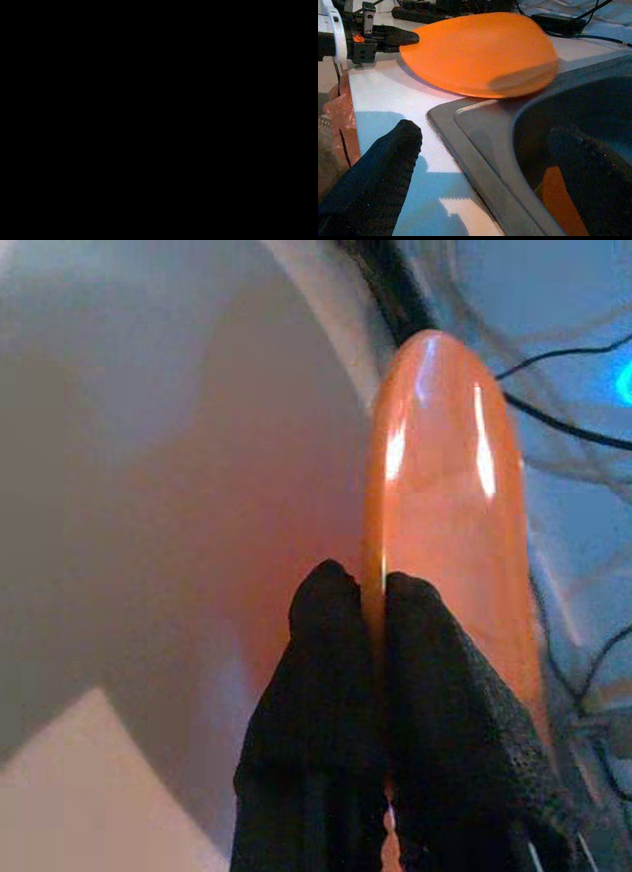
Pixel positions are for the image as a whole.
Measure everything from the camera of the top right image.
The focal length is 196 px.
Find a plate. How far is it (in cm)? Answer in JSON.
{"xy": [480, 51], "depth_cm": 31.0}
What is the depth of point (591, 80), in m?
0.304
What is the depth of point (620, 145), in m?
0.372
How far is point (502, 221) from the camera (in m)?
0.124
